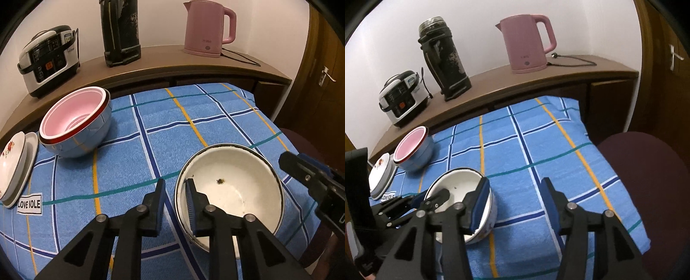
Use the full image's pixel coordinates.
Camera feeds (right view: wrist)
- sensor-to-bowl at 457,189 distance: 6.7 inches.
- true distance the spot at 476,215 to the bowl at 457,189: 4.3 inches.
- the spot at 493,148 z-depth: 9.8 inches.
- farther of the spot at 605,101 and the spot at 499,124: The spot at 605,101.
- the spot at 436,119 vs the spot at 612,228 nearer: The spot at 612,228.
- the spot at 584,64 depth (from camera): 15.2 inches.
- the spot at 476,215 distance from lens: 3.0 inches.
